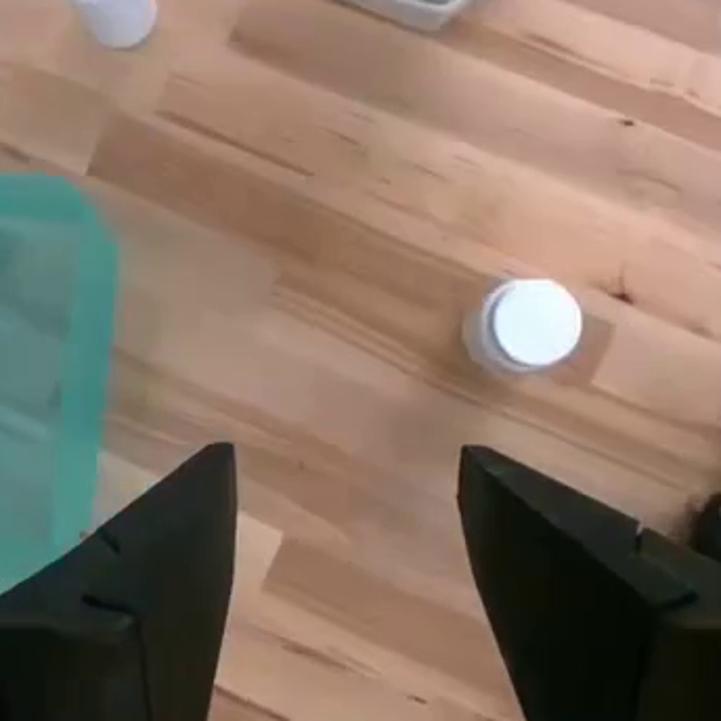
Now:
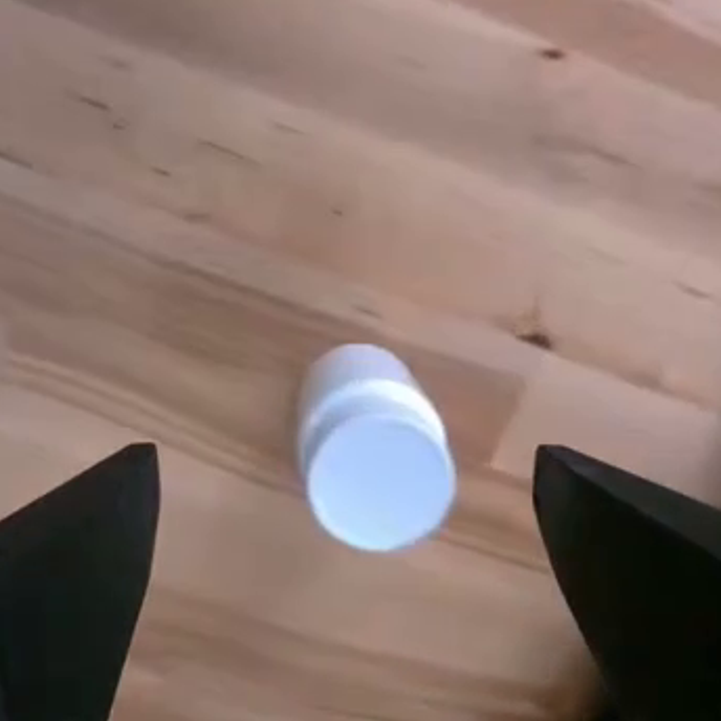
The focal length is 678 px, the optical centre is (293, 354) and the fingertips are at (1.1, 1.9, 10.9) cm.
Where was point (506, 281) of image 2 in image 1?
[601, 258]
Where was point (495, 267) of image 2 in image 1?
[594, 249]
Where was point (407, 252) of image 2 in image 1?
[537, 237]
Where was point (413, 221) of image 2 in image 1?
[541, 218]
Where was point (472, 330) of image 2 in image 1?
[579, 289]
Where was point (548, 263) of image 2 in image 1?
[629, 247]
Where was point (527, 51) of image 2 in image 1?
[611, 120]
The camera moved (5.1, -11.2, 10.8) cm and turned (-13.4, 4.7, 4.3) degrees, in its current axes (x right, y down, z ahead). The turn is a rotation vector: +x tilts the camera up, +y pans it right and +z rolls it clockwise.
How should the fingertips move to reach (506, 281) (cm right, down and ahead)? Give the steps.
In image 1: (601, 258)
Lens distortion: small
Without the rotation = (601, 258) rotated by (13.4, -4.7, -4.3) degrees = (540, 72)
Shift in y = 72 - 281 = -209 px
Pixels from centre = 72 - 354 = -282 px
Depth = (focal length · move down - pixels from centre · move ahead) / shift = (678 · (-11.2) - (-282) · 10.8) / (-209) = (-7593.6 - (-3045.6)) / (-209) = -4548 / (-209) = 21.8 cm
Right of the camera = (x - centre x) · depth / focal length = (506 - 293) · 21.8 / 678 = 6.8 cm
Down from the camera = (y - centre y) · depth / focal length = (281 - 354) · 21.8 / 678 = -2.3 cm
Offset = (right, down, depth) - fingertips = (6.8, -2.3, 21.8) - (1.1, 1.9, 10.9) = (5.7, -4.2, 10.9) cm
If I closed now, would that point be between the fingertips? no
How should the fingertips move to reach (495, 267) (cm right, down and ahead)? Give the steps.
In image 1: (594, 249)
Lens distortion: small
Without the rotation = (594, 249) rotated by (13.4, -4.7, -4.3) degrees = (533, 62)
Shift in y = 62 - 267 = -205 px
Pixels from centre = 62 - 354 = -292 px
Depth = (focal length · move down - pixels from centre · move ahead) / shift = (678 · (-11.2) - (-292) · 10.8) / (-205) = (-7593.6 - (-3153.6)) / (-205) = -4440 / (-205) = 21.7 cm
Right of the camera = (x - centre x) · depth / focal length = (495 - 293) · 21.7 / 678 = 6.5 cm
Down from the camera = (y - centre y) · depth / focal length = (267 - 354) · 21.7 / 678 = -2.8 cm
Offset = (right, down, depth) - fingertips = (6.5, -2.8, 21.7) - (1.1, 1.9, 10.9) = (5.4, -4.7, 10.8) cm
If I closed now, would that point be between the fingertips? no
